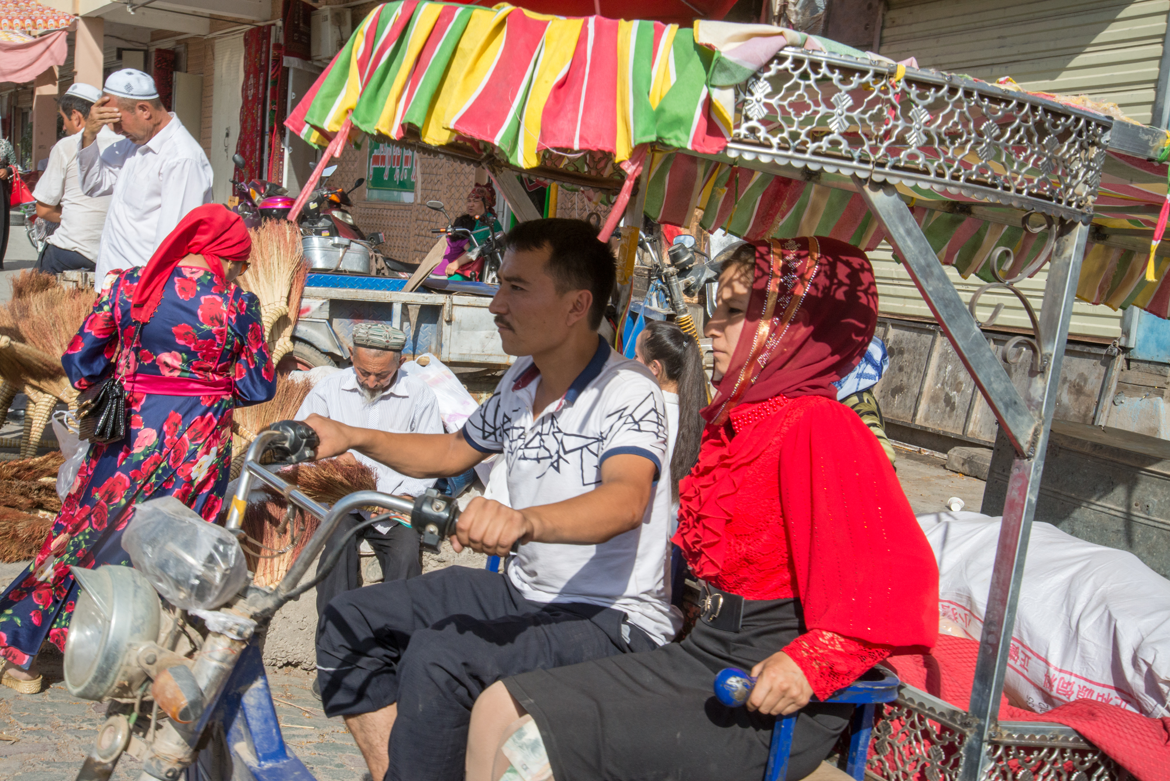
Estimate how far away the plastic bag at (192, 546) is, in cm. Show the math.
Edges: (129, 524), (239, 590)
Physical size ≈ 23.1 cm
Size in the image = √((239 - 129)² + (590 - 524)²) = 128 px
Focal length ≈ 860 px
Distance from the camera = focal length · physical size / size in the image = 860 · 23.1 / 128 = 155.2 cm
